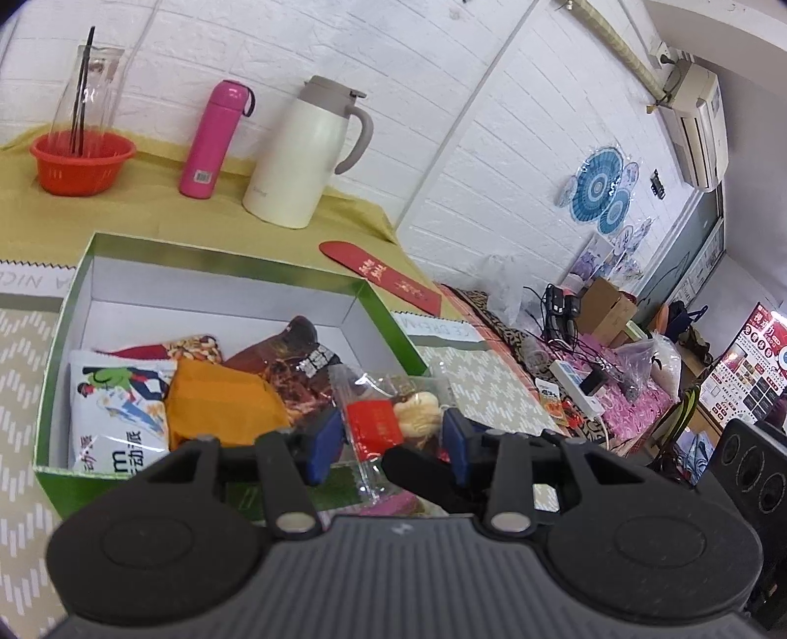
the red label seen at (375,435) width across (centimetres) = 2
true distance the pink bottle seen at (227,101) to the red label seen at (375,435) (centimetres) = 55
